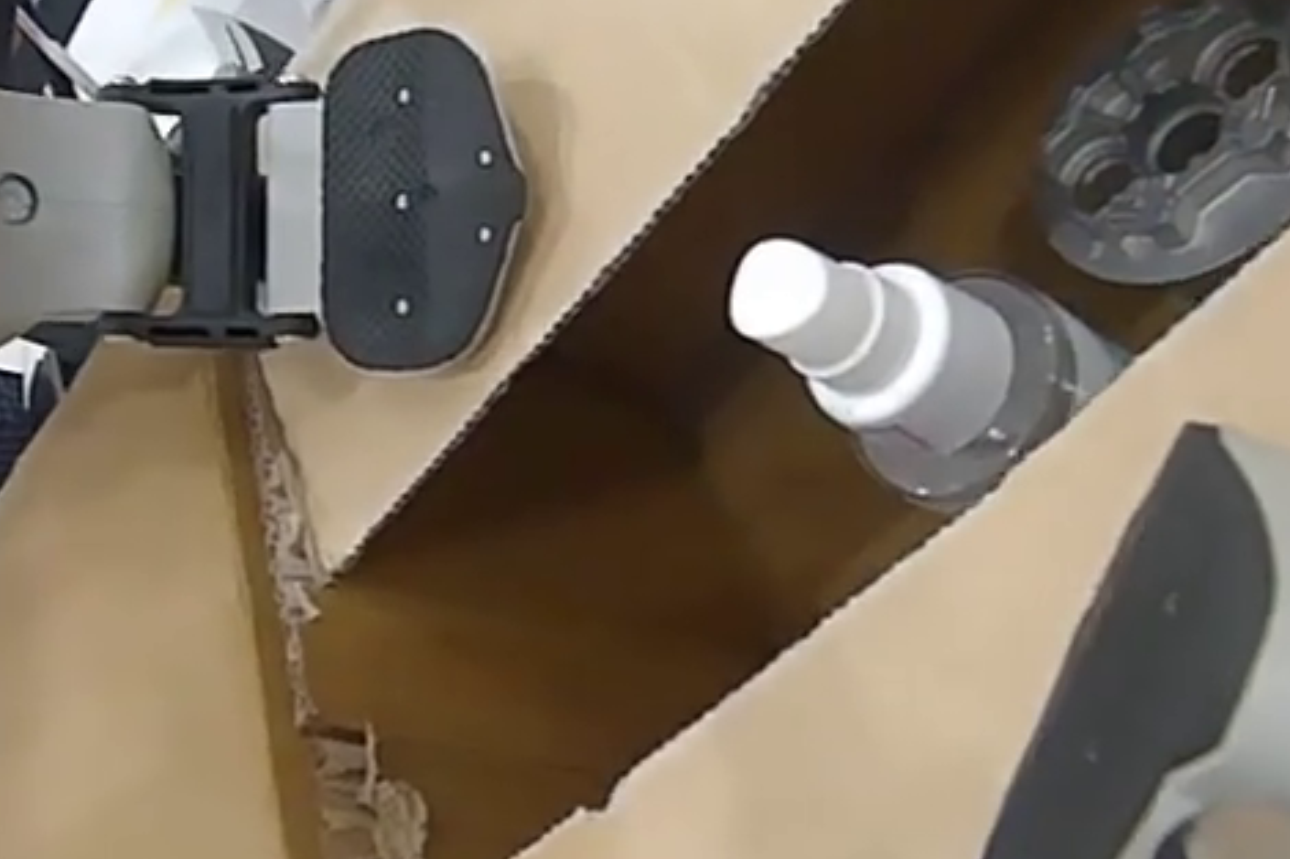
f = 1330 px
[request] How long is the white pump cap in reality? Roughly is fine.
[reply] ~4 centimeters.
